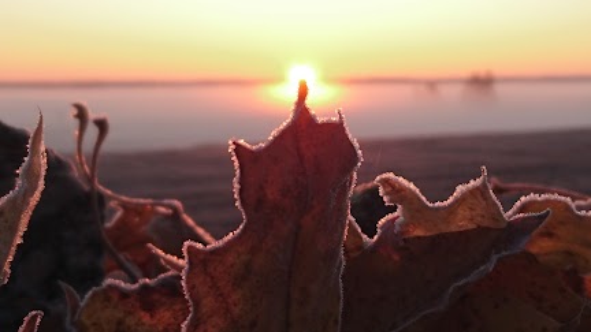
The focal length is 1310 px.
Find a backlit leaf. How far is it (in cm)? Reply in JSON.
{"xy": [279, 235], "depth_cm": 26.7}
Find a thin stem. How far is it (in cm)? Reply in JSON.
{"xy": [96, 205], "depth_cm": 39.2}
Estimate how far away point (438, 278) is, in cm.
29.0
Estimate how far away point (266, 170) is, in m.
0.261
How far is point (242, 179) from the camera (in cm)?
26.0
